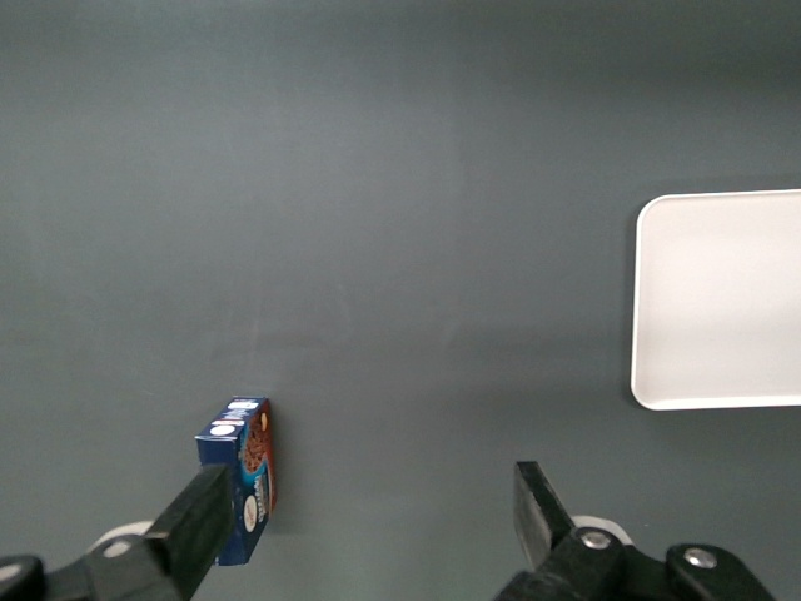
Compute the lateral displacement of the box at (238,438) from the center of the fingertips.
[1] right: 7 inches [2] left: 7 inches
=> [2]
If the end effector travels 20 inches straight along where it's pointed, does it stop short of the box?
[1] No [2] Yes
=> [1]
